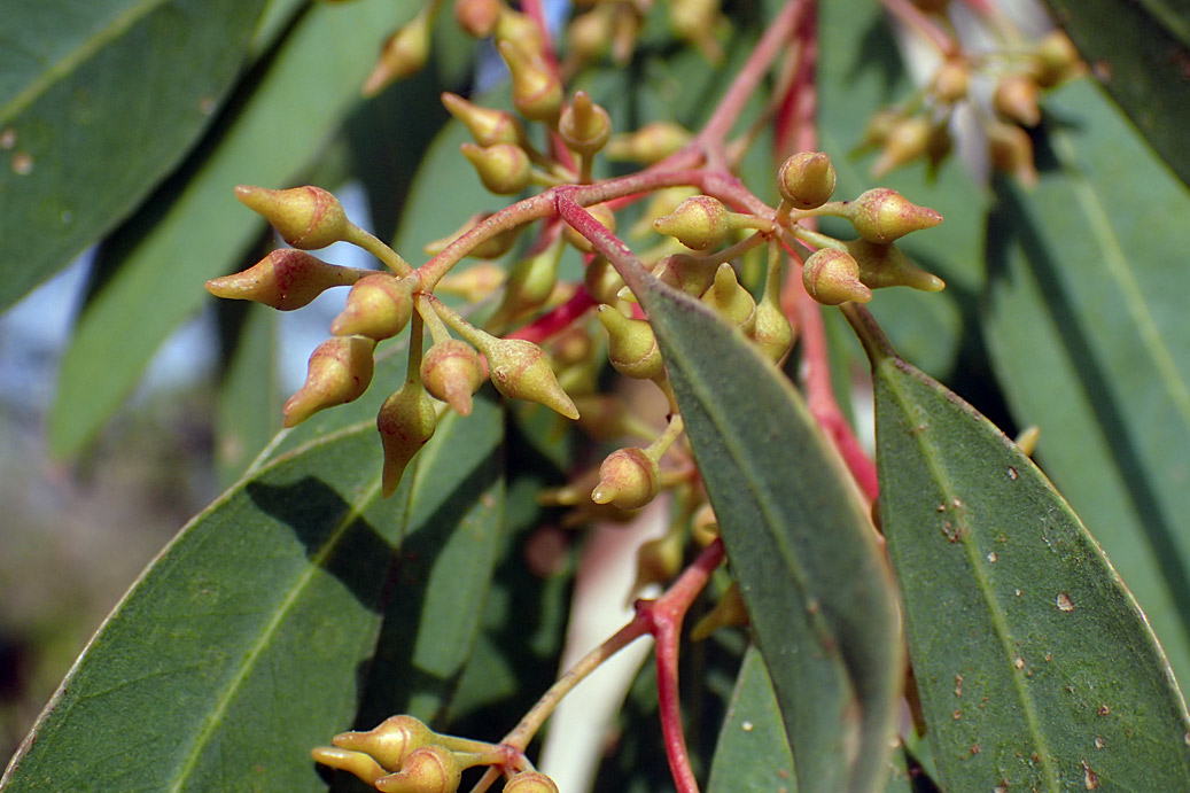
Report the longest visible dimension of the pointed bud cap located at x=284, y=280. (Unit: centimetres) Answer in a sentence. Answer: The physical length of the pointed bud cap located at x=284, y=280 comes to roughly 1.2 centimetres.
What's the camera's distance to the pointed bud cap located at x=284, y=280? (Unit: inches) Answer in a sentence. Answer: The pointed bud cap located at x=284, y=280 sits 4.3 inches from the camera.
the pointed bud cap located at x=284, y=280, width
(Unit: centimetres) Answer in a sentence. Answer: The pointed bud cap located at x=284, y=280 has a width of 0.5 centimetres.
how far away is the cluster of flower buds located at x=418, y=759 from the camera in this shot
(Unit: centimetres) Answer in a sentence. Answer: The cluster of flower buds located at x=418, y=759 has a depth from the camera of 11.4 centimetres.
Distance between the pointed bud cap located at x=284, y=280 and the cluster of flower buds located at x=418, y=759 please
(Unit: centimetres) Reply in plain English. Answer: Straight-line distance, the pointed bud cap located at x=284, y=280 to the cluster of flower buds located at x=418, y=759: 3.8 centimetres.
